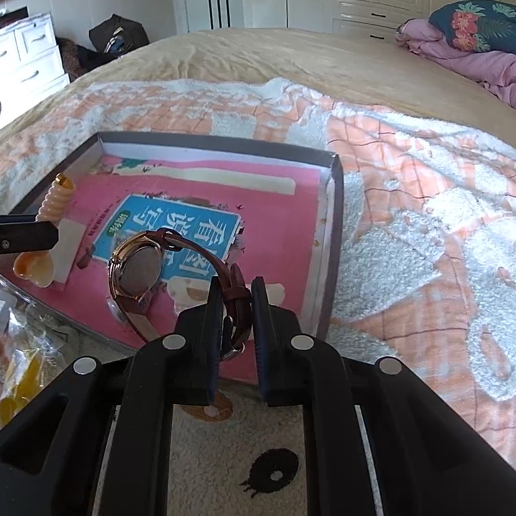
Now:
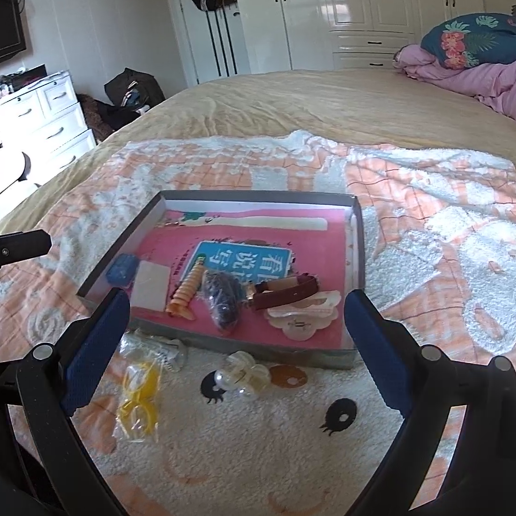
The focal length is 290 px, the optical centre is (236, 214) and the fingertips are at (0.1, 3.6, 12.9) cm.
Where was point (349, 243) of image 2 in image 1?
[322, 216]
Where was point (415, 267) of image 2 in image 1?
[408, 262]
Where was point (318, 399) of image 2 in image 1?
[243, 444]
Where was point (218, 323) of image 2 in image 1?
[118, 309]
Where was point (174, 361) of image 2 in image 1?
[60, 355]
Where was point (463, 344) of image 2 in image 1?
[462, 385]
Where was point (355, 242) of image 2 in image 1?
[330, 216]
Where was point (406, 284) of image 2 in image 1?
[394, 285]
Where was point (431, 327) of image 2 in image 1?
[423, 355]
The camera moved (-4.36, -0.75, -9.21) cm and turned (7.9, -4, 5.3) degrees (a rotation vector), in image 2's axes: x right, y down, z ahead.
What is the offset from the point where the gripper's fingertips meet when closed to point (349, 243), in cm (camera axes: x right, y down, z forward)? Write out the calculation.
Match in image 1: (322, 216)
Lens distortion: small
Corrected for the turn = (322, 216) rotated by (-7.9, 4, -5.3) degrees = (347, 248)
Disparity in y = 248 - 243 = 5 px, too small to triangulate
Depth ≈ 34.6 cm
Right of the camera ≈ 14.3 cm
Down from the camera ≈ 3.6 cm
Offset = (right, down, depth) - fingertips = (14.3, 3.6, 34.6) - (0.1, 3.6, 12.9) = (14.2, 0.0, 21.7) cm
If I closed now, would that point be between the fingertips? no
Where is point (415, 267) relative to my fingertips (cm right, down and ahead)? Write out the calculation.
Match in image 1: (408, 262)
Lens distortion: too large to triangulate
Depth ≈ 28.2 cm
Right of the camera ≈ 20.4 cm
Down from the camera ≈ 6.0 cm
Offset = (right, down, depth) - fingertips = (20.4, 6.0, 28.2) - (0.1, 3.6, 12.9) = (20.3, 2.4, 15.3) cm
If I closed now, would that point be between the fingertips? no
